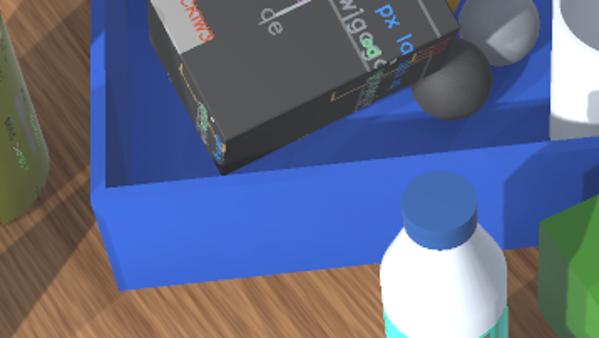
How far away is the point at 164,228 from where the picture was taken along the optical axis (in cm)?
87.4

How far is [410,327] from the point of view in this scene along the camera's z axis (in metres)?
0.758

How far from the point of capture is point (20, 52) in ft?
3.331

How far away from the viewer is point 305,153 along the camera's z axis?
0.951m

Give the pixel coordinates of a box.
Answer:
[302, 29]

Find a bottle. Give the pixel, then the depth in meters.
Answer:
(447, 308), 0.744 meters
